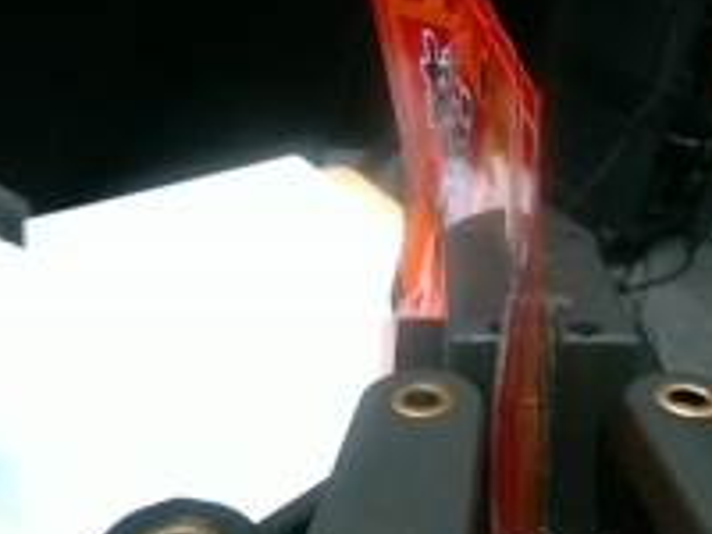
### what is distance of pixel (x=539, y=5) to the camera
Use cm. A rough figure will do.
158

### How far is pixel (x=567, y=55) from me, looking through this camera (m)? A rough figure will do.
1.61

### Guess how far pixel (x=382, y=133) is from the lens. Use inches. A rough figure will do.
73

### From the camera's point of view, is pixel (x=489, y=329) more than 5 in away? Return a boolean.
false

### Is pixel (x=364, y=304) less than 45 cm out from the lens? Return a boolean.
false

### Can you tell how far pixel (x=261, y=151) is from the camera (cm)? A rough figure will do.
169

